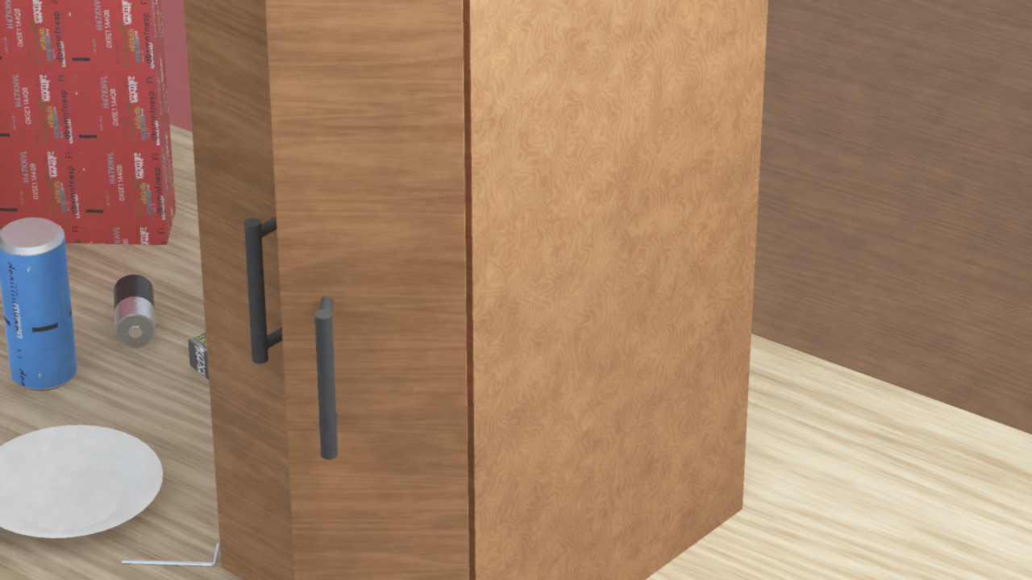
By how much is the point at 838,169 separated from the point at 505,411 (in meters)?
2.461

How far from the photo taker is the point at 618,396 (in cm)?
208.0

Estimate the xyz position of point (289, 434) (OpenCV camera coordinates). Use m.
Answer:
(-0.146, 0.093, 1.949)

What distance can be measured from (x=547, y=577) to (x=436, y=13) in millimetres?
483

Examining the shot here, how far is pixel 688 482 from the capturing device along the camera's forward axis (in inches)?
86.42

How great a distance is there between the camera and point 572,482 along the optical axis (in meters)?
2.075

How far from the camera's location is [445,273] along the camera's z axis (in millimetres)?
1881

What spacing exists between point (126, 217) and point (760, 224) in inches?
71.31

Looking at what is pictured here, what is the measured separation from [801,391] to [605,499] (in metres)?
0.336

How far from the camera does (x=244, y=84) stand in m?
1.949

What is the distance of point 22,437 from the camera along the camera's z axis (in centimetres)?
231.4

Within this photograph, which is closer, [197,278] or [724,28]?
[724,28]

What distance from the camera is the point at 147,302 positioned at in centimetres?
245.8

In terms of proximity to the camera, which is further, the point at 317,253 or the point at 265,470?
the point at 265,470

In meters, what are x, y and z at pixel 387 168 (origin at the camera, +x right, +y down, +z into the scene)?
(-0.078, -0.074, 1.841)

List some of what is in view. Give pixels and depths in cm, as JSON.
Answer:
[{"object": "battery", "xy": [134, 311], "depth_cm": 244.0}, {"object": "can", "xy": [37, 304], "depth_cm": 235.4}]

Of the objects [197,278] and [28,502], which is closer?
[28,502]

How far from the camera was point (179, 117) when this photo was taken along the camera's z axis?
13.134 ft
